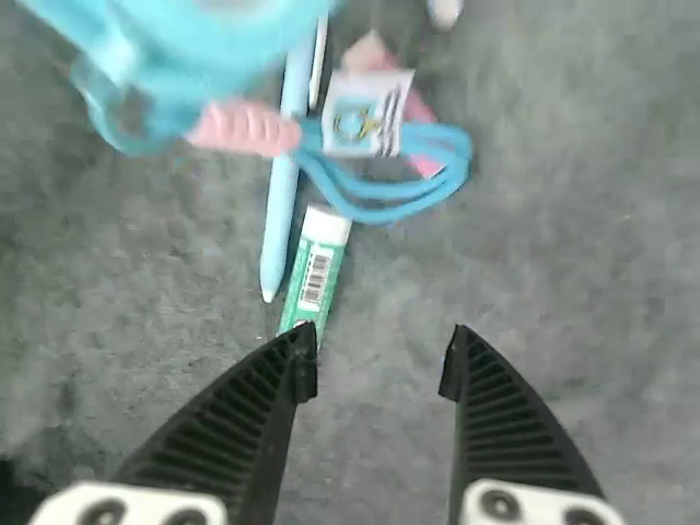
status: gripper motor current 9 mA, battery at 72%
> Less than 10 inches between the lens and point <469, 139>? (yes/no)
Yes
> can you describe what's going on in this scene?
a gripper with two black ribbed fingers is pointed at a mottled grey surface. a few small things are bunched together near the top left, including a light blue pen, a green and white tube, and a blurry blue item with a looped cord and a tag.
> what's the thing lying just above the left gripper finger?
a green and white tube, like a lip balm
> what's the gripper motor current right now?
9 mA
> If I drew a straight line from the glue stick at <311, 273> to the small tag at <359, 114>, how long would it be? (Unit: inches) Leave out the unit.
2.9
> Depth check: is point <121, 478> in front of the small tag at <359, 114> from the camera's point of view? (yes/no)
Yes
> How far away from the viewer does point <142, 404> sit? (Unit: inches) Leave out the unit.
9.4
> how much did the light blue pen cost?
can't tell from a photo
